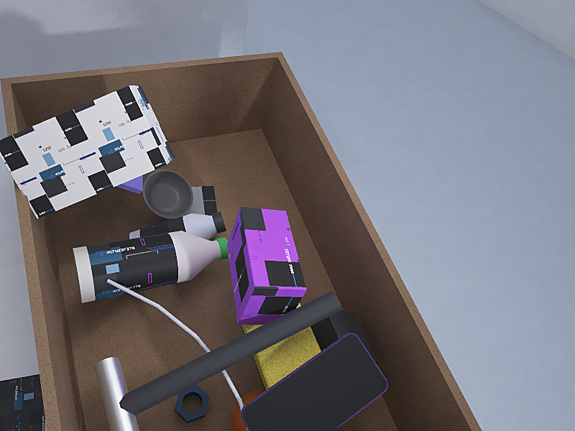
How far does the bottle at (143,263) sit from the hammer at (202,366)? Use a full sentence.
A string stretched from the hammer at (202,366) to the bottle at (143,263) would measure 15.3 centimetres.
Which would the camera see as farther away: the phone at (320,391) or the bowl at (167,194)? Use a full sentence.
Looking at the phone at (320,391) and the bowl at (167,194), the one further back is the bowl.
Estimate the distance from the camera to the bottle at (143,263). Use a full sentence.
The depth at the bottle at (143,263) is 57.5 centimetres.
In this picture, how far from the camera is the spot at pixel (315,327)? Use a full sentence.
The z-distance from the camera to the spot at pixel (315,327) is 62.8 centimetres.
From this vantage point, how far off is the spot at pixel (266,326)? Use a full sentence.
The depth of the spot at pixel (266,326) is 52.3 centimetres.
What's the distance to the hammer at (202,366) from the camera position? Use a full sentence.
The hammer at (202,366) is at a depth of 50.2 centimetres.
